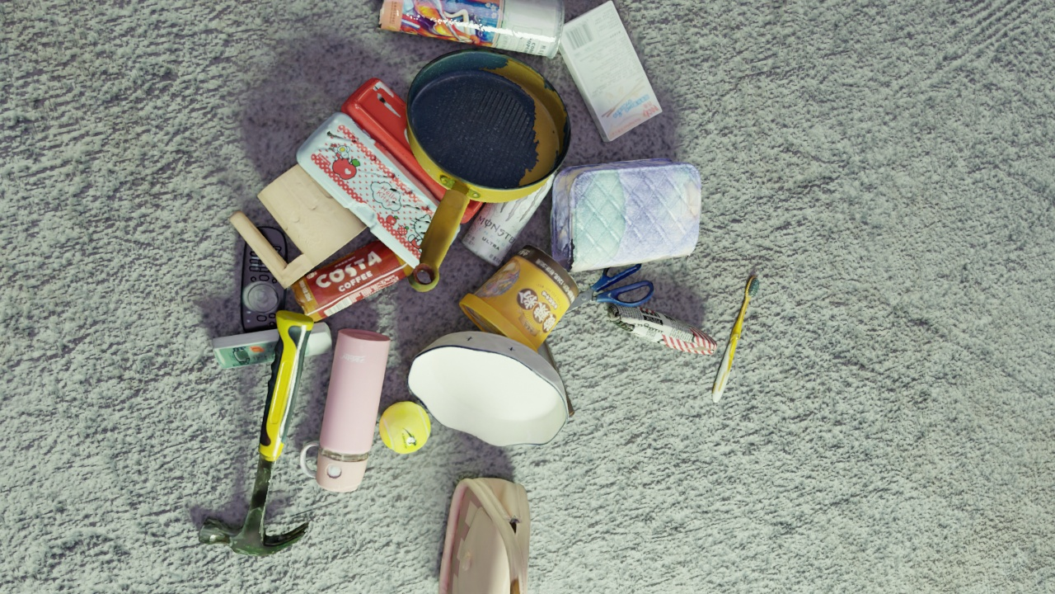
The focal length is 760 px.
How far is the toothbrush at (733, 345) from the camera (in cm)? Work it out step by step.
Opposite edges: (755, 275), (713, 402)
Physical size parallel to the image plane ≈ 19.2 cm
Size in the image = √((755 - 713)² + (402 - 275)²) = 134 px
Distance from the camera = focal length × physical size / size in the image = 760 × 19.2 / 134 = 108.9 cm
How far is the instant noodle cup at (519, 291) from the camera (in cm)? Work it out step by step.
Opposite edges: (551, 257), (483, 331)
Physical size parallel to the image plane ≈ 12.7 cm
Size in the image = √((551 - 483)² + (331 - 257)²) = 100 px
Distance from the camera = focal length × physical size / size in the image = 760 × 12.7 / 100 = 96.5 cm
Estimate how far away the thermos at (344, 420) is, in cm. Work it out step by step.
Opposite edges: (370, 331), (326, 490)
Physical size parallel to the image plane ≈ 20.7 cm
Size in the image = √((370 - 326)² + (490 - 331)²) = 165 px
Distance from the camera = focal length × physical size / size in the image = 760 × 20.7 / 165 = 95.3 cm
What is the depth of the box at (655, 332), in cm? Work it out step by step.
Opposite edges: (607, 310), (716, 348)
Physical size parallel to the image plane ≈ 15.8 cm
Size in the image = √((716 - 607)² + (348 - 310)²) = 115 px
Distance from the camera = focal length × physical size / size in the image = 760 × 15.8 / 115 = 104.4 cm
